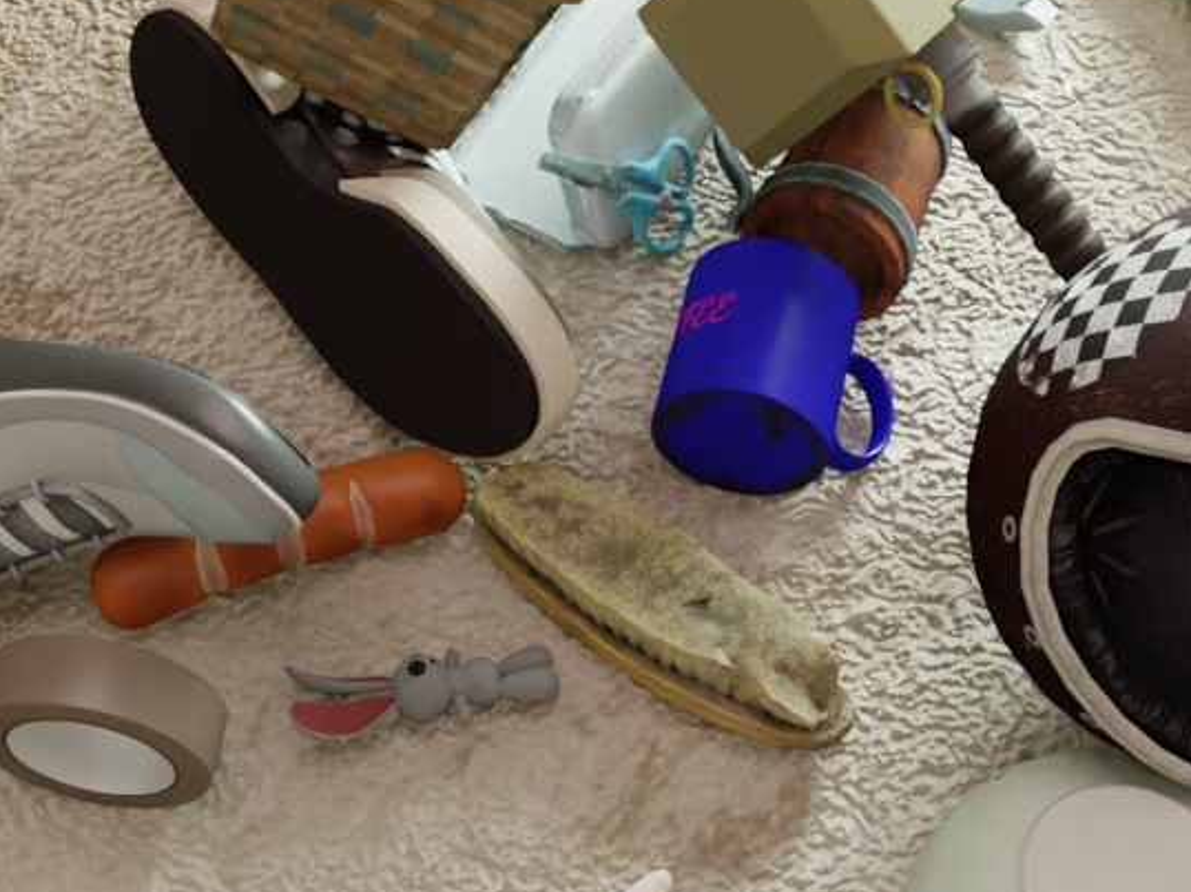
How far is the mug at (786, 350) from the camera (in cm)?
90.8
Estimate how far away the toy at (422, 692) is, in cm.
84.5
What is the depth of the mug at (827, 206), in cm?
96.2
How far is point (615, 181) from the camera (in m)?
0.919
